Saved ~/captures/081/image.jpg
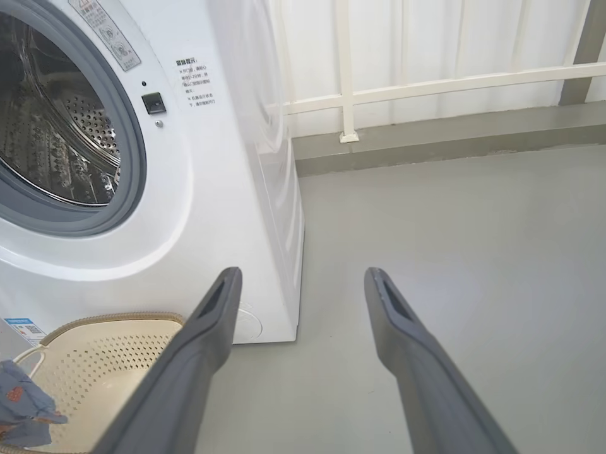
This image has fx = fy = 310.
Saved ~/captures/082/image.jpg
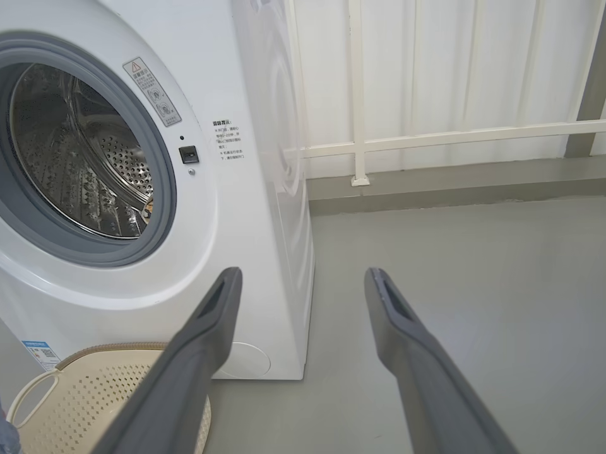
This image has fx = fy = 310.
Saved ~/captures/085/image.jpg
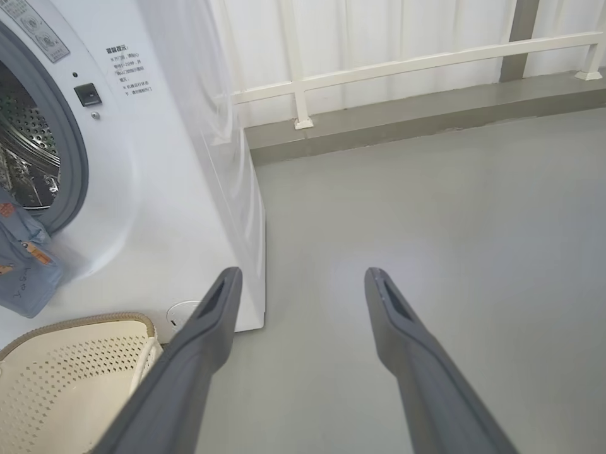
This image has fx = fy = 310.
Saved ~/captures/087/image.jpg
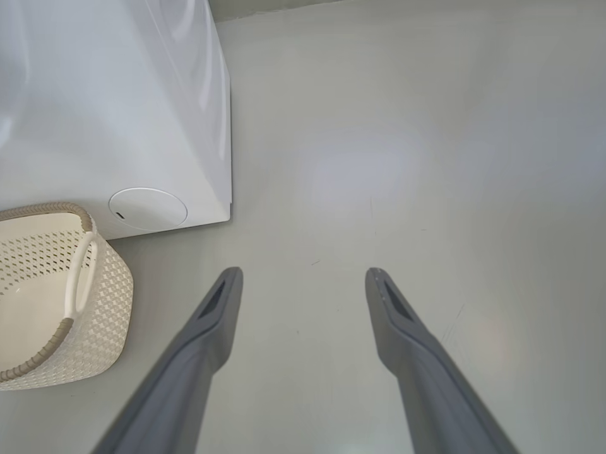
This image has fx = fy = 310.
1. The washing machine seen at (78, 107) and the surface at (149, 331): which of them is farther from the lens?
The surface at (149, 331)
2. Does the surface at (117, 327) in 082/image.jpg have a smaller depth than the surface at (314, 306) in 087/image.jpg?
No
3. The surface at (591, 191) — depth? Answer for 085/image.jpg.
About 73.4 cm
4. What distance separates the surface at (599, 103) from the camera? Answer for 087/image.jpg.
About 58.2 cm
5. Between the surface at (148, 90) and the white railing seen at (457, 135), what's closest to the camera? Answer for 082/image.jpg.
The surface at (148, 90)
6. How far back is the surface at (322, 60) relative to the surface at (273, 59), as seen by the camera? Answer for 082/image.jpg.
About 58.3 cm
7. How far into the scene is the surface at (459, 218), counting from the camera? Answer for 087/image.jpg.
About 48.2 cm
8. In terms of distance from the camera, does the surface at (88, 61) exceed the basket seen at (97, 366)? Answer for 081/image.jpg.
No
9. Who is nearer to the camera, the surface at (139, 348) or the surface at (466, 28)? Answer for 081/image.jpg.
The surface at (139, 348)
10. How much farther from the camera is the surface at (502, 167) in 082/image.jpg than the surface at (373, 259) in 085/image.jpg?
52.7 cm
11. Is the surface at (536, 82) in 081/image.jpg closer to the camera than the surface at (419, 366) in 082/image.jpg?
No
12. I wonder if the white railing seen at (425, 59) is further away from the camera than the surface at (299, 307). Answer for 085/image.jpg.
Yes
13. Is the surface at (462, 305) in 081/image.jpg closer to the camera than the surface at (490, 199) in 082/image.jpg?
Yes
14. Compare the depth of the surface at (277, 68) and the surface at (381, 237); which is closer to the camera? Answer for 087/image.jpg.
The surface at (381, 237)
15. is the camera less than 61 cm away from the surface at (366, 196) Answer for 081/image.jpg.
No
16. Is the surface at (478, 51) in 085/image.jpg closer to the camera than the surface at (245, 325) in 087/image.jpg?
No
